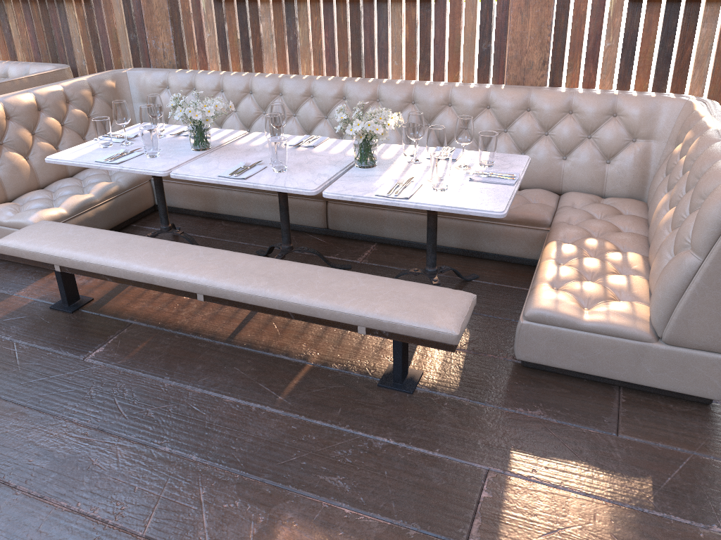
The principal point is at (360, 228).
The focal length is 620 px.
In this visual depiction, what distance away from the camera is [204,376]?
263 cm

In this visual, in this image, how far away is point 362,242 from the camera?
12.5 feet

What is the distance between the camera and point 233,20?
445cm

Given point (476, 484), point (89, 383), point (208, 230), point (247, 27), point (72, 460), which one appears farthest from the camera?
point (247, 27)

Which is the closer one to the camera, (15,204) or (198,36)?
(15,204)

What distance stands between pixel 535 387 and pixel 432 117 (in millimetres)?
1950

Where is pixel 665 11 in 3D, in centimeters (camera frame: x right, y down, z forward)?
(167, -119, 342)

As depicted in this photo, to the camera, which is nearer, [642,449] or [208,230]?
[642,449]

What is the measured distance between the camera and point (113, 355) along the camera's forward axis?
2.78 m

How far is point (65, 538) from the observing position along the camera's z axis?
75.0 inches

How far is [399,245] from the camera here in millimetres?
3729

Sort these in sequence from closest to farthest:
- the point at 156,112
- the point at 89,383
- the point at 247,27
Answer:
the point at 89,383, the point at 156,112, the point at 247,27

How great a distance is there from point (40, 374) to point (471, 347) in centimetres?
187

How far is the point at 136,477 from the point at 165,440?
0.18 m

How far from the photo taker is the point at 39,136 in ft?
13.3

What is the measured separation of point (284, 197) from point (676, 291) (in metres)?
1.89

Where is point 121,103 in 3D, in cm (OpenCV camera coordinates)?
(-129, -68, 336)

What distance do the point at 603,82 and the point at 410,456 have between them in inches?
101

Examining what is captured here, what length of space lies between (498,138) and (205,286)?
205cm

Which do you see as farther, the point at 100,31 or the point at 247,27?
the point at 100,31

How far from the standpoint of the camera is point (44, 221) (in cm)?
323

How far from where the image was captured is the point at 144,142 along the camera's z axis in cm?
319

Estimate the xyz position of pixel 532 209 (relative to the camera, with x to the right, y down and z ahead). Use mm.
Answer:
(936, -103, 3386)
